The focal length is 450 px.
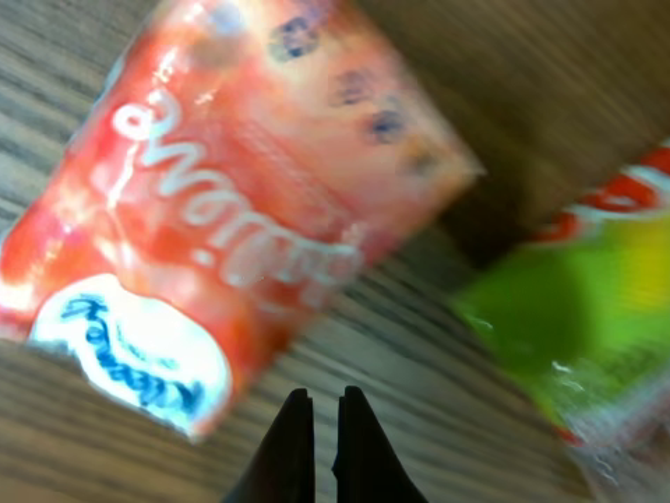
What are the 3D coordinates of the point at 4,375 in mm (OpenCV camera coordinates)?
(-79, 30, 107)

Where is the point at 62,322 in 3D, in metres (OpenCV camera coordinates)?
(-0.042, 0.011, 0.069)

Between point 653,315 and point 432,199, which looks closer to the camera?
point 432,199

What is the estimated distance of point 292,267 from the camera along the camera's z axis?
72mm

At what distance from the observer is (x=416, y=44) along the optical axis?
0.09m

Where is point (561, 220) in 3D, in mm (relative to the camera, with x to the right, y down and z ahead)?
(56, -8, 113)

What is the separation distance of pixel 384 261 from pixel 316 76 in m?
0.06

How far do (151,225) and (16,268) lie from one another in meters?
0.02

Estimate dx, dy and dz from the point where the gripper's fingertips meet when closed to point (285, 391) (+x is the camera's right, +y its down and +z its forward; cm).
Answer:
(-1.2, 0.5, 3.0)

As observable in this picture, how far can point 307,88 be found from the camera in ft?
0.21

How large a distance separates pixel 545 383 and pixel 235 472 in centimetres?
9.2

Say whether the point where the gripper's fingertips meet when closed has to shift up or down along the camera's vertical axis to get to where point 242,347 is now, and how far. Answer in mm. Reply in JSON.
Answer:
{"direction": "up", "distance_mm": 18}

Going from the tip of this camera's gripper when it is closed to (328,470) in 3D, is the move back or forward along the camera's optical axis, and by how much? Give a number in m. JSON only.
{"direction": "forward", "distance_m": 0.047}

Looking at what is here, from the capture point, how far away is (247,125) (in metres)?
0.06

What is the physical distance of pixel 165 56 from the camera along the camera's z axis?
58 mm

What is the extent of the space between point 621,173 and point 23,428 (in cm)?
16.4

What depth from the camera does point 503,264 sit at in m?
0.12

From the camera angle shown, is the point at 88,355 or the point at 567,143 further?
the point at 567,143

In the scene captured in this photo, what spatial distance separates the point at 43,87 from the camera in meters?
0.08

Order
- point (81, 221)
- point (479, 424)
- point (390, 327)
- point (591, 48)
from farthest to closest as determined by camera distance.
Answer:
point (479, 424), point (390, 327), point (591, 48), point (81, 221)

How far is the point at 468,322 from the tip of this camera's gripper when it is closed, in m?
0.04

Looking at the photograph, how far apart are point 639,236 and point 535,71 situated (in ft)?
0.14

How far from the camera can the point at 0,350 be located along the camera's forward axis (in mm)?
104

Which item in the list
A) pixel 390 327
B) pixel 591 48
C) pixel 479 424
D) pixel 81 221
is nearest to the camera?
pixel 81 221

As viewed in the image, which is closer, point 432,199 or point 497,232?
point 432,199

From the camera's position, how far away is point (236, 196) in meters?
0.07

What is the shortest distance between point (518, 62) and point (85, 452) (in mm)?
145
